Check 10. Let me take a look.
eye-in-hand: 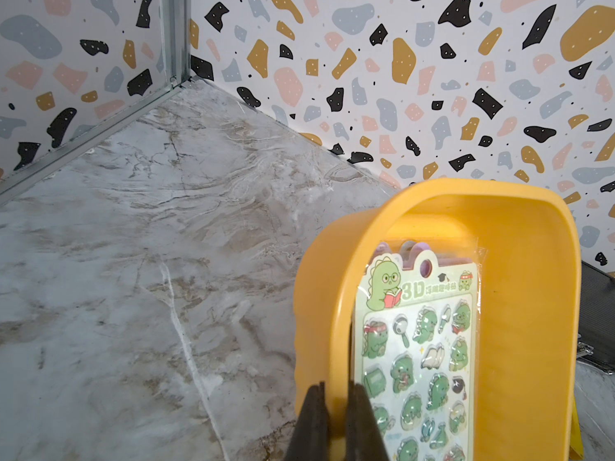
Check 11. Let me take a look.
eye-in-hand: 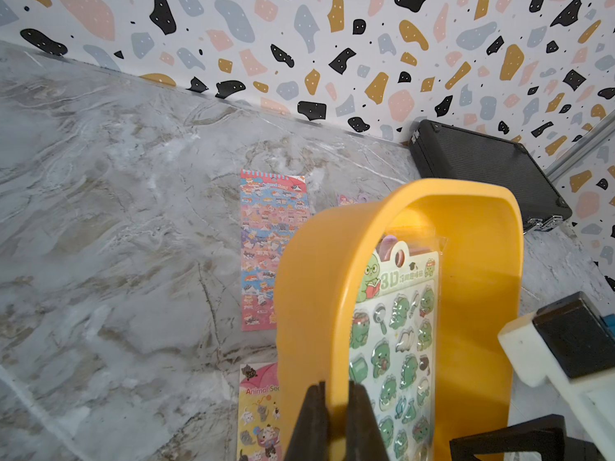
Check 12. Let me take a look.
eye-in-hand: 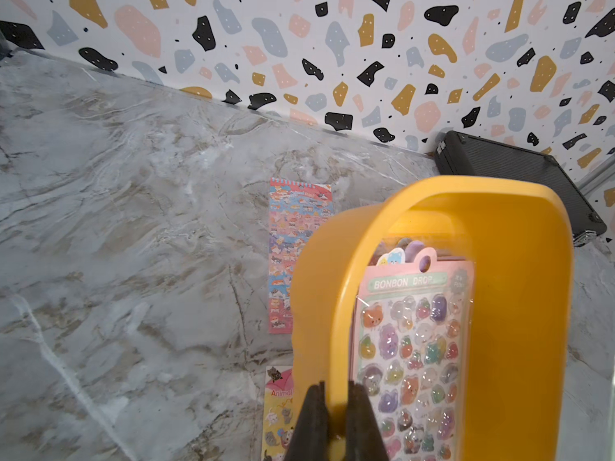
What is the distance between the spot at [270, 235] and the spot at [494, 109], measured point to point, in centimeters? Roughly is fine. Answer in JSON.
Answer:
{"result_cm": 50}
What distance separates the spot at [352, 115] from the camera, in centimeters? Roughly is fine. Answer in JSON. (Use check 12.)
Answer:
{"result_cm": 53}
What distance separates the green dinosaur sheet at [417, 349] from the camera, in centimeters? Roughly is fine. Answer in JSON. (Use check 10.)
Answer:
{"result_cm": 14}
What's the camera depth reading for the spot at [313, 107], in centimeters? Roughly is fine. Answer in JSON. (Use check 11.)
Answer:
{"result_cm": 53}
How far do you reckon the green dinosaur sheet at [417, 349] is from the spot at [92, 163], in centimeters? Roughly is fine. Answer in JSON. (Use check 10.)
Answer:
{"result_cm": 40}
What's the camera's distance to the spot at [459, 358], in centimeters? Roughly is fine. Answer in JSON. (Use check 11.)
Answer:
{"result_cm": 18}
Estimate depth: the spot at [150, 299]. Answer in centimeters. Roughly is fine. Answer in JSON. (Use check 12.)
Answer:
{"result_cm": 29}
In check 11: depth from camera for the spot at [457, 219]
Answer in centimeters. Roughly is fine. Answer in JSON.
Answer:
{"result_cm": 16}
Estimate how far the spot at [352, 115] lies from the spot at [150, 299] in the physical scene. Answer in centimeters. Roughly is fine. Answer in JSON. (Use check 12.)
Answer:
{"result_cm": 44}
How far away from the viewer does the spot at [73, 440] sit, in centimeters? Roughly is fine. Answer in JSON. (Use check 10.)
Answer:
{"result_cm": 22}
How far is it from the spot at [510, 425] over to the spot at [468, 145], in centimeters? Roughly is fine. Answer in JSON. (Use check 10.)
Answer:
{"result_cm": 46}
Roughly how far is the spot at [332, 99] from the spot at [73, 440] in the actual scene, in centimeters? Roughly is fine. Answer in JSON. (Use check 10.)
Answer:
{"result_cm": 52}
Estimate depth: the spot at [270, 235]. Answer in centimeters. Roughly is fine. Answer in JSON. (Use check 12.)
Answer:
{"result_cm": 36}
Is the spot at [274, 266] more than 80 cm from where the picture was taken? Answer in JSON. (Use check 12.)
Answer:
{"result": false}
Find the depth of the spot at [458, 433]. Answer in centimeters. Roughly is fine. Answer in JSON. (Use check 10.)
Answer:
{"result_cm": 16}
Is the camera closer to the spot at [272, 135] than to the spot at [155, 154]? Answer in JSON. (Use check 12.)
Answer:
{"result": false}
